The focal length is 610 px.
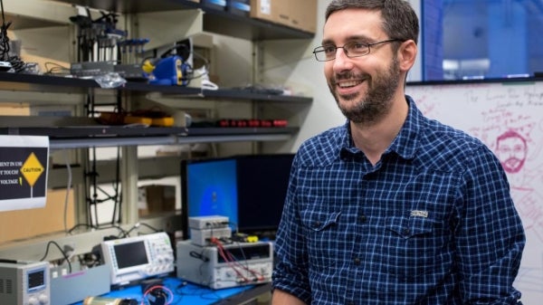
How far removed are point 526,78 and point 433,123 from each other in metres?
1.63

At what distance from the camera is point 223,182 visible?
3096mm

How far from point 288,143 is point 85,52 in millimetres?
1438

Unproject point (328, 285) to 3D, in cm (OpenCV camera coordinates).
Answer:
(13, 30, 137)

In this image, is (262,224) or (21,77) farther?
(262,224)

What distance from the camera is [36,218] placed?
263 centimetres

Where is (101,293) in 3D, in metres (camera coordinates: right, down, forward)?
(-0.66, 0.55, 2.38)

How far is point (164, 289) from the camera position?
8.08 ft

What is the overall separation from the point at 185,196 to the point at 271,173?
0.59 metres

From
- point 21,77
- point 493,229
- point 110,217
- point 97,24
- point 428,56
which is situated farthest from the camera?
point 428,56

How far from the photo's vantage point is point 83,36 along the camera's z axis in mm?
2512

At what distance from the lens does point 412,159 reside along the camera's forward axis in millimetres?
1330

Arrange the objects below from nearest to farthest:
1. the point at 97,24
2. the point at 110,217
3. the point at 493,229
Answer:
1. the point at 493,229
2. the point at 97,24
3. the point at 110,217

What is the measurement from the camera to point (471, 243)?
124cm

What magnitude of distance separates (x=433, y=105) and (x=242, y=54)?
1260mm

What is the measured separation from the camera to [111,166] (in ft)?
9.23

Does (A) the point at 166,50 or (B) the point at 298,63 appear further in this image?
(B) the point at 298,63

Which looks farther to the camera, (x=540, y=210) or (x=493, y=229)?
(x=540, y=210)

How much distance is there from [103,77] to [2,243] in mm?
791

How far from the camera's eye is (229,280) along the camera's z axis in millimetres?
2562

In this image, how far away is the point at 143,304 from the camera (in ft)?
7.30

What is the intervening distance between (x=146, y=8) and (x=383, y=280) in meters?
1.84

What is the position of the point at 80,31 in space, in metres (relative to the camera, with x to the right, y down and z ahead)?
(-0.78, -0.50, 2.50)
